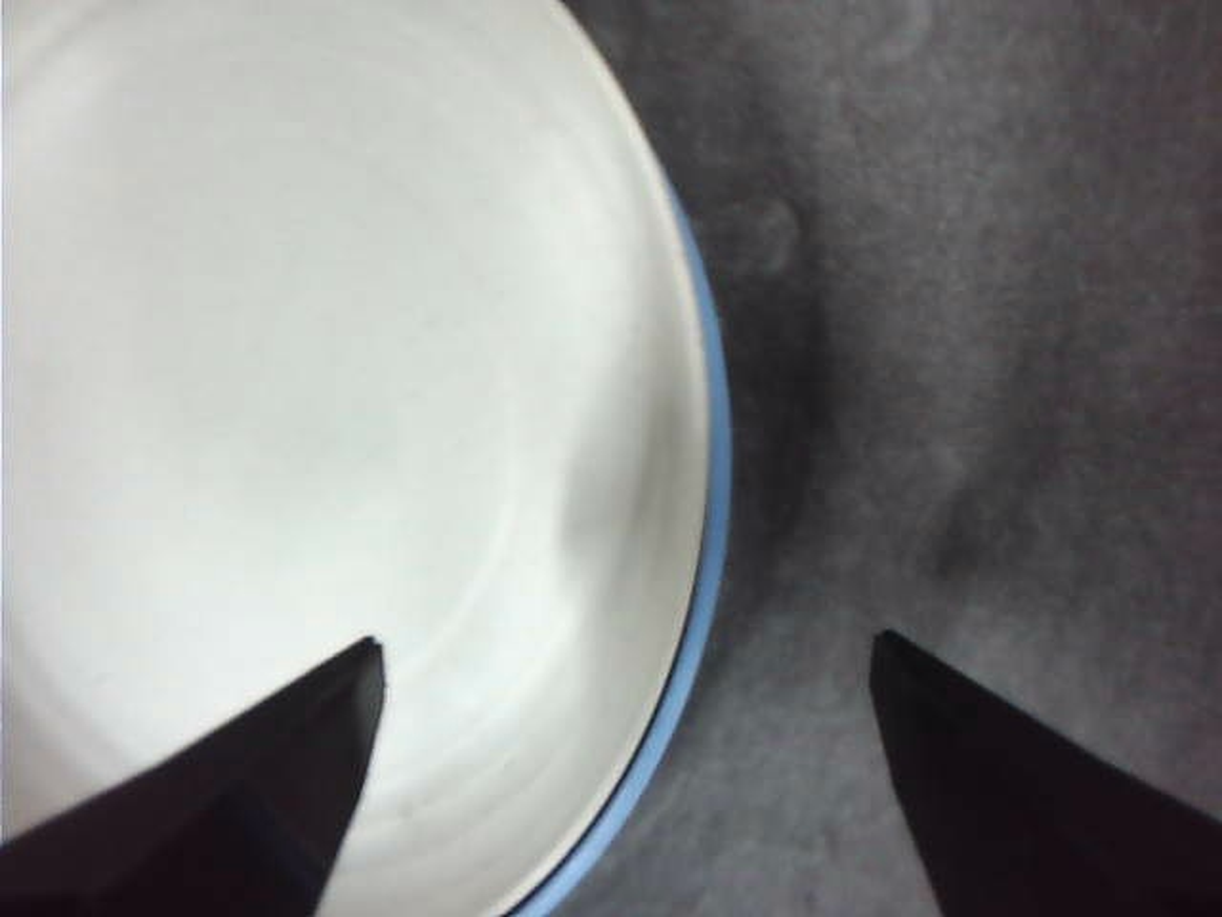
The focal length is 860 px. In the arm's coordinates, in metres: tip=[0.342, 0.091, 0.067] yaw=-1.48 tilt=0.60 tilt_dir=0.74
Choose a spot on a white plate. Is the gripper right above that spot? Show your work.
White plate: at (327, 423)
Going straight down, the gripper lands at: (663, 652)
Offset right in the picture ≈ -0.077 m
Offset up in the picture ≈ 0.040 m
Picture right, in the arm's axes = (cos(yaw), sin(yaw)) = (cos(-1.48), sin(-1.48)) = (0.091, -0.996)
Picture up, in the arm's axes = (-sin(yaw), cos(yaw)) = (0.996, 0.091)
Move = offset right × picture right + offset up × picture up = -0.077 × (0.091, -0.996) + 0.040 × (0.996, 0.091) = (0.033, 0.080) m
Target = tip + move = (0.342, 0.091) + (0.033, 0.080) = (0.375, 0.171) m
Length of the move = √(0.033² + 0.080²) = 0.087 m
Lined up (within 0.02 m)? 0.087 ≥ 0.02, so no
